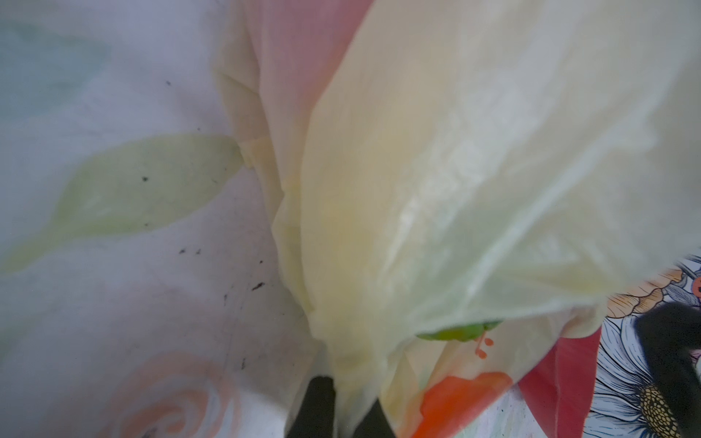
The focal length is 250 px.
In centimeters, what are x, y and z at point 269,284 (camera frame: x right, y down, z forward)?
(-2.9, 2.8, 10.0)

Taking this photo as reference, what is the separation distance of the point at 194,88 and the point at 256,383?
0.10m

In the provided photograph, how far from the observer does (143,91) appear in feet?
0.24

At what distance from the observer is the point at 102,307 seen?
2.78 inches

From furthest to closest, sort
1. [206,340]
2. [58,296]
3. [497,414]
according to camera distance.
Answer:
[497,414], [206,340], [58,296]

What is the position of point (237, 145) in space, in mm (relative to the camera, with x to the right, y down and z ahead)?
(-38, -23, 91)

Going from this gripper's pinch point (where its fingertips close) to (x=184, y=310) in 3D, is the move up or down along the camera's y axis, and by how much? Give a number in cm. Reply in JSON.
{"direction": "up", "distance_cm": 1.9}

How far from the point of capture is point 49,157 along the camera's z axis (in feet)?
0.21

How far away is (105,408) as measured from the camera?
72mm

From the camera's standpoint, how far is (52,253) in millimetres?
64

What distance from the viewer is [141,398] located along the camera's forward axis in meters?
0.08

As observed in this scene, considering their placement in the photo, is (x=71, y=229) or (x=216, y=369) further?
(x=216, y=369)

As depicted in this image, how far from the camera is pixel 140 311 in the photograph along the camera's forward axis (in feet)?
0.25

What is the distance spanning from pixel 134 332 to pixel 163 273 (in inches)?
0.68

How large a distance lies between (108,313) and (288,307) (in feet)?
0.19

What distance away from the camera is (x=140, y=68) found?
74mm

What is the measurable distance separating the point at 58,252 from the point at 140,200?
0.02 metres

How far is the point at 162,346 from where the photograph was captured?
3.12 inches

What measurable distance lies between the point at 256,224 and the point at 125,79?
5.6cm

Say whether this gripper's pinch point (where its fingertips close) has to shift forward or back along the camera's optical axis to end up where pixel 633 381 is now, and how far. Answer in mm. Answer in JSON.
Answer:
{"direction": "forward", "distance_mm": 458}

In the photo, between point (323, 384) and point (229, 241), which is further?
point (229, 241)

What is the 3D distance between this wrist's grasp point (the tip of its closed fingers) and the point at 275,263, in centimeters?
4.1

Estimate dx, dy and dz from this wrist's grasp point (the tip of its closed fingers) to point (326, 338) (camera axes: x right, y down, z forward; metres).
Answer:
(-0.004, -0.012, -0.015)

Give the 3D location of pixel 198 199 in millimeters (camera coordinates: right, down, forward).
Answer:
(-49, -4, 84)

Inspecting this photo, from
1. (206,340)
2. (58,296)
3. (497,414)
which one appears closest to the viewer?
(58,296)

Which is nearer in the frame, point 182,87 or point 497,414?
point 182,87
